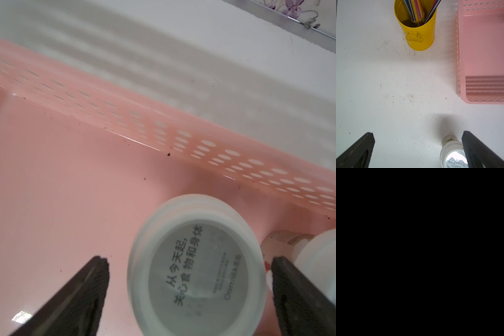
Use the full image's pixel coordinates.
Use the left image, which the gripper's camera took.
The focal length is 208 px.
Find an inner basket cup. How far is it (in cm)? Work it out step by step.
Position in the image: (195, 267)
Endpoints: (128, 266), (263, 266)
Apparent span = 263 − 128 = 135 px
True span ≈ 6.5 cm
Depth = focal length × true span / apparent span = 208 × 6.5 / 135 = 10.0 cm
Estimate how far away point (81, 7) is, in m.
0.201
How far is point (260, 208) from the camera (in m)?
0.186
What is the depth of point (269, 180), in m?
0.152
